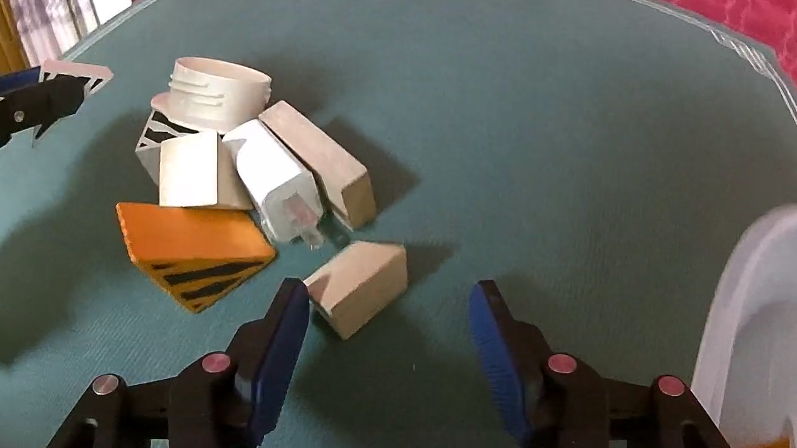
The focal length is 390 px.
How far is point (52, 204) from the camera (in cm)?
16.9
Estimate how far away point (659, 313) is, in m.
0.120
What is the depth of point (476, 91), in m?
0.212
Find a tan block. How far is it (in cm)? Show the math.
Pixel: (366, 275)
Endpoints: (321, 313), (402, 246)
Apparent size = sqrt((402 - 321)^2 + (313 - 246)^2) = 105 px
True size ≈ 3.2 cm
Distance from the camera = focal length * true size / apparent size = 390 * 3.2 / 105 = 11.9 cm
